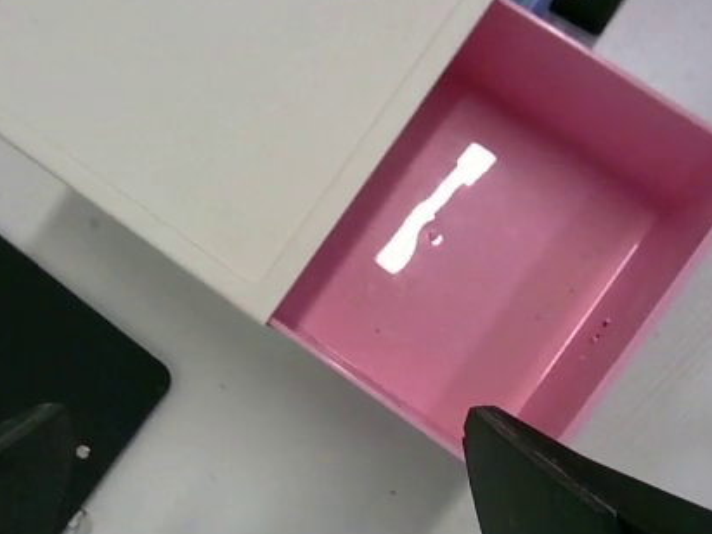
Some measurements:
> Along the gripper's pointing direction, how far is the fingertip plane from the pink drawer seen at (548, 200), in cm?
16.2 cm
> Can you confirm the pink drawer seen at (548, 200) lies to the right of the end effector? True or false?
true
